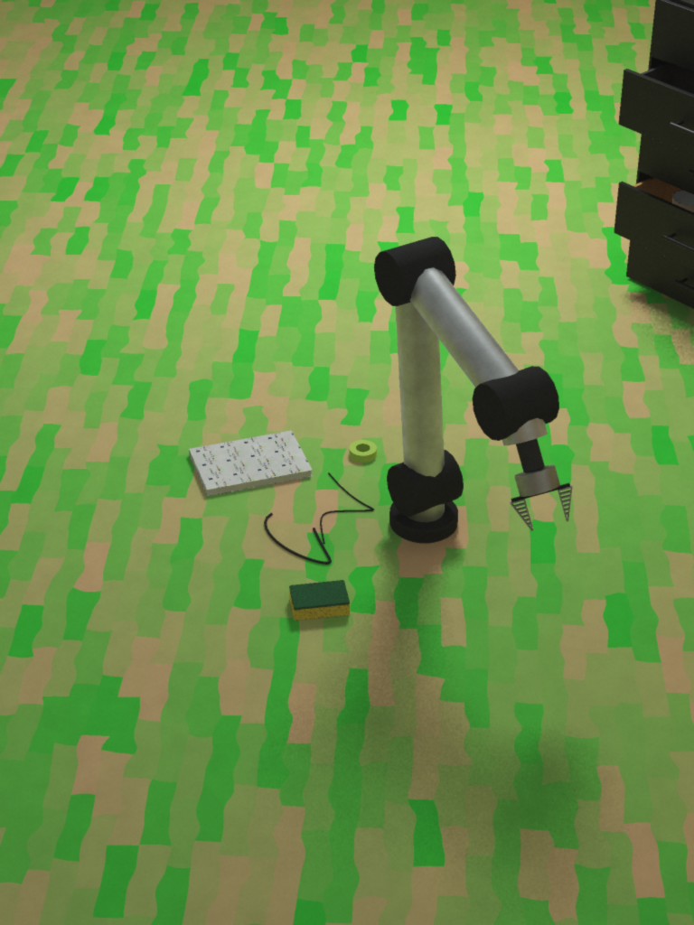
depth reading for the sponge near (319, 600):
3.45 meters
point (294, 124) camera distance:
5.33 meters
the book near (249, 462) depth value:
3.86 meters
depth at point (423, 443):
3.56 meters
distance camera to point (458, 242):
4.72 meters
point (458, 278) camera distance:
4.56 meters
